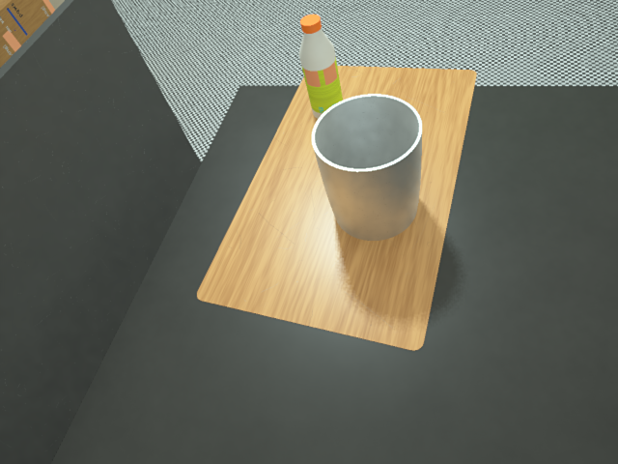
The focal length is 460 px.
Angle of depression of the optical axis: 53 deg
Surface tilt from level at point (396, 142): 88 deg
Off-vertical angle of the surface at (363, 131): 1 deg
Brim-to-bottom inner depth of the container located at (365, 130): 145 mm
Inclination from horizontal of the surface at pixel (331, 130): 90 deg
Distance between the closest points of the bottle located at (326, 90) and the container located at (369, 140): 146 mm
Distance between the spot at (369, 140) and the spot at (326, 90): 155 mm
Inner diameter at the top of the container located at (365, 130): 126 mm
